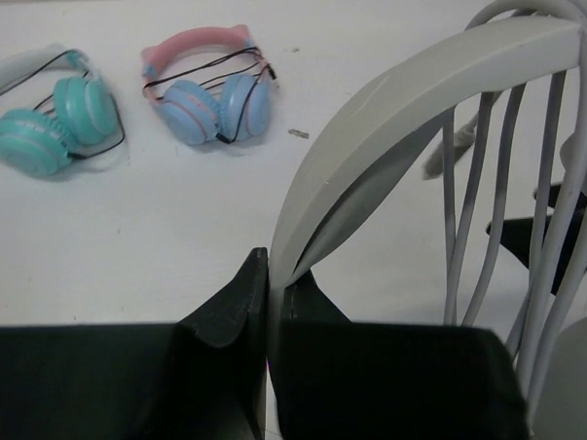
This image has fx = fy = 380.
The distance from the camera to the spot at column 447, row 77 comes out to 83 mm.
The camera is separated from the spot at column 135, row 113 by 546 mm.
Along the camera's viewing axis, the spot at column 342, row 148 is 92 mm out.
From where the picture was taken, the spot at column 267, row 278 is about 116 mm away.
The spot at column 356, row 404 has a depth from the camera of 31 mm.
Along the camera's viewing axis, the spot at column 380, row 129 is 87 mm out.
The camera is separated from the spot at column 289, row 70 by 608 mm.
